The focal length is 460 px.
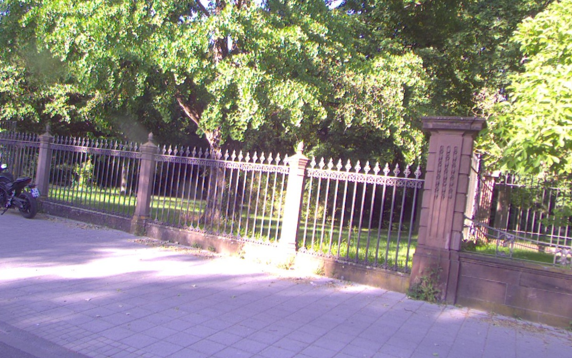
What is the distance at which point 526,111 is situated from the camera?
656 centimetres

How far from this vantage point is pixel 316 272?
810 centimetres

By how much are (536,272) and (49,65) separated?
11.6 m

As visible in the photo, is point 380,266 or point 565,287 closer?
point 565,287

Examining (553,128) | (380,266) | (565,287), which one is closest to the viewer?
(553,128)

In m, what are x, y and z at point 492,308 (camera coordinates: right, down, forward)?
(2.99, 1.82, 6.95)

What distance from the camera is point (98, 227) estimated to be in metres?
10.2

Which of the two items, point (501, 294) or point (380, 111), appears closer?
point (501, 294)

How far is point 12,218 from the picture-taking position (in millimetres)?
10333

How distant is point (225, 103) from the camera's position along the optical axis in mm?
9792

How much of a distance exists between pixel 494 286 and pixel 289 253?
3.25 m

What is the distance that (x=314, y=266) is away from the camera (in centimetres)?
819

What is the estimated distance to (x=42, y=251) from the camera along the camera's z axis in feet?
24.5

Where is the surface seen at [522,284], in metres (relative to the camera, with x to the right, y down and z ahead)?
(3.34, 1.45, 6.83)

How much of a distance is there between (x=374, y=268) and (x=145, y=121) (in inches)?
1055

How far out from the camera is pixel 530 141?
5.63 meters

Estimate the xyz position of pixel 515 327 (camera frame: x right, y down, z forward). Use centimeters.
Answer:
(298, 188, 625)

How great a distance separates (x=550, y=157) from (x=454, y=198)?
172 cm

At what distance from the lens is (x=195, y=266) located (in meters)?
7.66

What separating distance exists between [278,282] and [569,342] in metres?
3.86

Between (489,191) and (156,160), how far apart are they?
390 inches

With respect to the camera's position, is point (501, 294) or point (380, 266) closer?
point (501, 294)

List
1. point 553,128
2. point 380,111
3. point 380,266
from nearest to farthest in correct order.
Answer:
point 553,128
point 380,266
point 380,111
